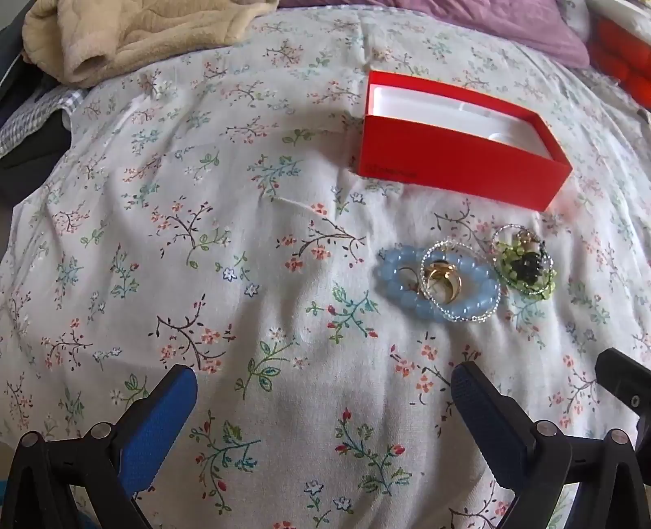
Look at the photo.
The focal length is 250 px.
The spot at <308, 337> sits 170 millimeters from the camera.
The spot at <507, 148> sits 181 millimeters from the camera.
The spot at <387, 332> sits 173 millimeters from the camera.
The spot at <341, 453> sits 136 millimeters from the camera.
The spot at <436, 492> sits 121 millimeters from the camera.
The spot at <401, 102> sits 241 millimeters from the camera.
